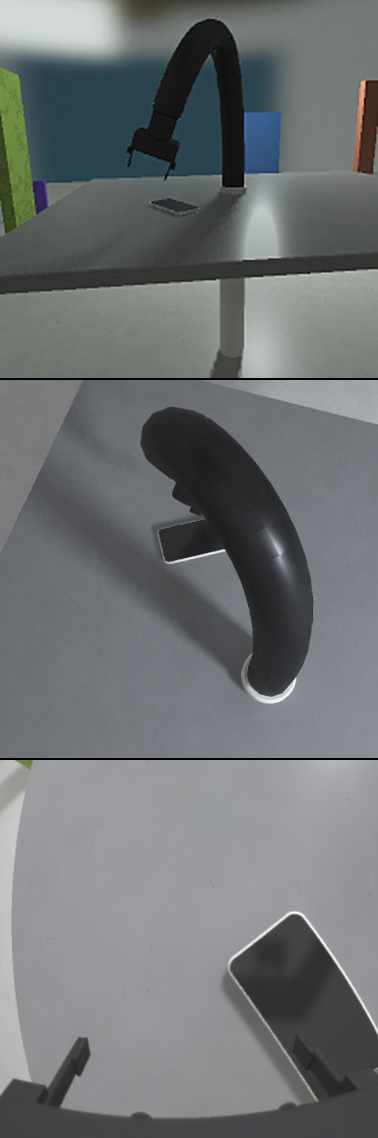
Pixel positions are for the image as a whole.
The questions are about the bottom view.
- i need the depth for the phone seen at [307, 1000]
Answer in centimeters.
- I'd say 17.0 centimeters.
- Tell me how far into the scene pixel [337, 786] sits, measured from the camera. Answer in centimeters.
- Close to 16.6 centimeters.
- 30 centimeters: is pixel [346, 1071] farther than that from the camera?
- No.
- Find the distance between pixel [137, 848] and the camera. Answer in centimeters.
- That's 22.5 centimeters.
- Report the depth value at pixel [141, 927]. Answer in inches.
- I'd estimate 8.7 inches.
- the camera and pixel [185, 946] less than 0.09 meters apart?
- No.
